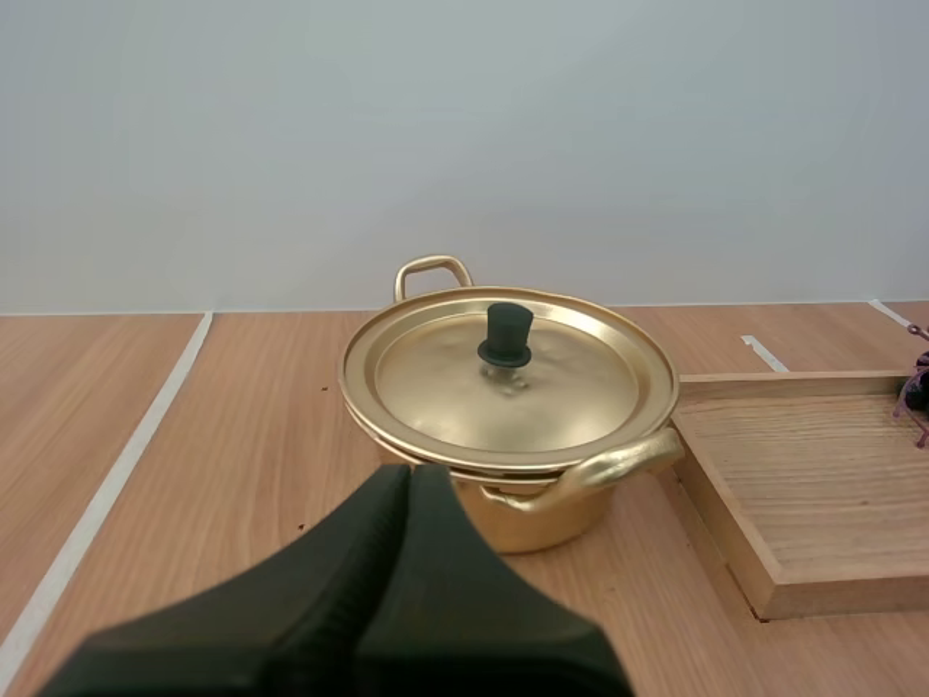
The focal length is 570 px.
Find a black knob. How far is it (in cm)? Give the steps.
Location: (508, 334)
Endpoints: (503, 367), (508, 303)
Size in the image = sqrt((508 - 503)**2 + (367 - 303)**2) = 64 px
Physical size ~ 3.2 cm
Depth = focal length * physical size / size in the image = 570 * 3.2 / 64 = 28.5 cm
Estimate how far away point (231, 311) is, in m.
0.481
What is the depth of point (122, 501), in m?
0.296
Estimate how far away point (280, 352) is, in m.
0.429
